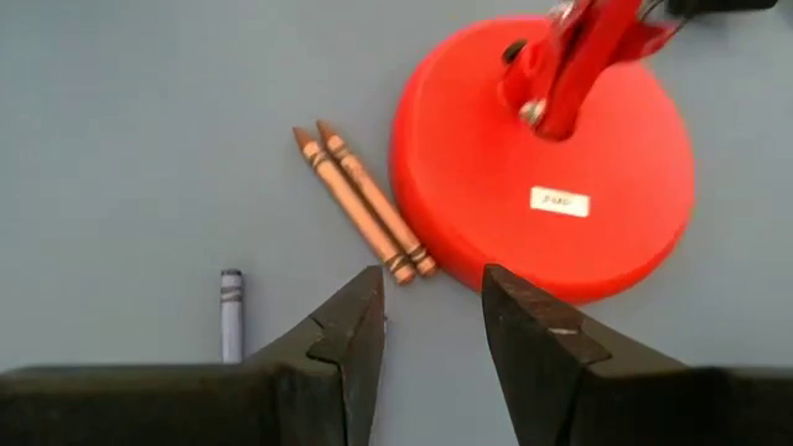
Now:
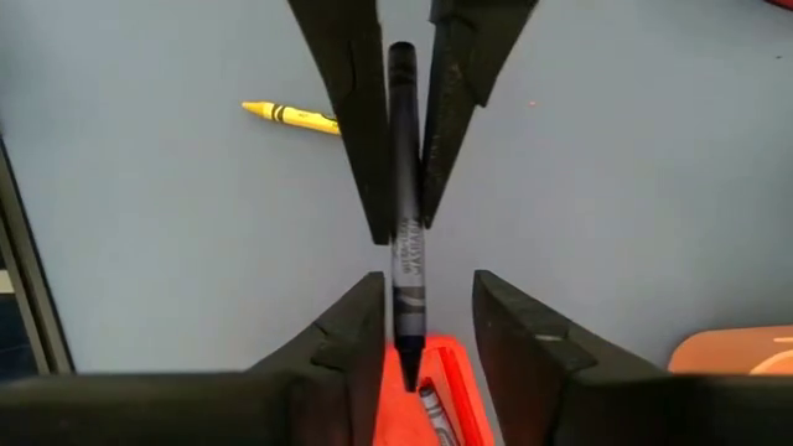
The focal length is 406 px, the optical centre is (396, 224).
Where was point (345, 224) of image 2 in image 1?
out of view
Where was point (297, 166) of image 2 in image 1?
out of view
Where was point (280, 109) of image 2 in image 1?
out of view
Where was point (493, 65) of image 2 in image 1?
moved
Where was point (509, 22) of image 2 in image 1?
moved
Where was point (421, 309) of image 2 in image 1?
moved
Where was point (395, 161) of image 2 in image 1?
moved
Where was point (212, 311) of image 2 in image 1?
out of view
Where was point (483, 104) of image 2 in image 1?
moved
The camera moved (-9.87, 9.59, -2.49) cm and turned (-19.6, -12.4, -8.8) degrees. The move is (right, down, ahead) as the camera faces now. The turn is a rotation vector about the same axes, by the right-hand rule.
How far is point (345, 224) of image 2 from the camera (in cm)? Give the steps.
Same point in image 1: out of view, so can't triangulate
Depth by eye ≈ 22.2 cm
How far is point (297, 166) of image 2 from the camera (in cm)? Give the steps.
Same point in image 1: out of view, so can't triangulate
Depth by eye ≈ 22.2 cm
